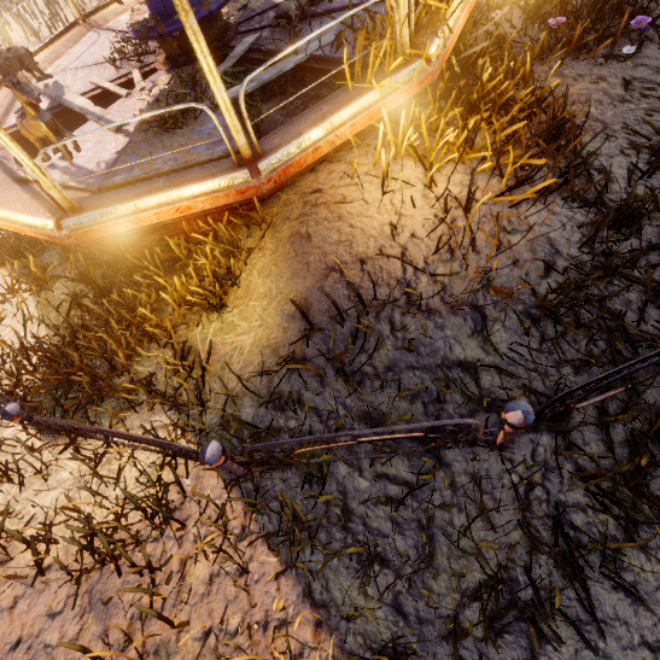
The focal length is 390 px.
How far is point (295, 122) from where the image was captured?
377 cm

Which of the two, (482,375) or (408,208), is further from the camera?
(408,208)

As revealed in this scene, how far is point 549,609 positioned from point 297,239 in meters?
3.43

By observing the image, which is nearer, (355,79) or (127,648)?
(127,648)

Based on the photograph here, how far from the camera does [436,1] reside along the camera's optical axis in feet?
13.2

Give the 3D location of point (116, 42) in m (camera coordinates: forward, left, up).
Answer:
(6.10, 3.56, 4.78)

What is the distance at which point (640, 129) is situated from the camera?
4085mm

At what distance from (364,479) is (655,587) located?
2.10 metres

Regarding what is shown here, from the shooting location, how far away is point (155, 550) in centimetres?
295

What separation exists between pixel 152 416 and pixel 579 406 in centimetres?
361

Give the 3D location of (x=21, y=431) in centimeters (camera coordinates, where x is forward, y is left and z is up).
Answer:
(341, 282, -92)

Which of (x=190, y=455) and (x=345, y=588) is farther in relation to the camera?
(x=190, y=455)

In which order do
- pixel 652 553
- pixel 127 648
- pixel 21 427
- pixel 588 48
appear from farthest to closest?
pixel 588 48, pixel 21 427, pixel 652 553, pixel 127 648

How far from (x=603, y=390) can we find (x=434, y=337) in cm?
130

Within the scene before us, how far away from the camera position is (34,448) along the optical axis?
3.33 meters

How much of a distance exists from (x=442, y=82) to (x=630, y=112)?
203 centimetres

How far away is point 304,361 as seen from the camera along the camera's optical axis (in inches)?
134

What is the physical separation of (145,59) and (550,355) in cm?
693

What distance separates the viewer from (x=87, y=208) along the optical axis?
3.79 meters

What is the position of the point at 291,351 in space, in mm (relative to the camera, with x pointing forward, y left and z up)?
(3470, 354, -192)

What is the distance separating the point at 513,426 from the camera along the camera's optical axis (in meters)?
2.43

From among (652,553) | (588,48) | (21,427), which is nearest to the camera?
(652,553)

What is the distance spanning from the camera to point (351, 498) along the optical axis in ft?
9.59
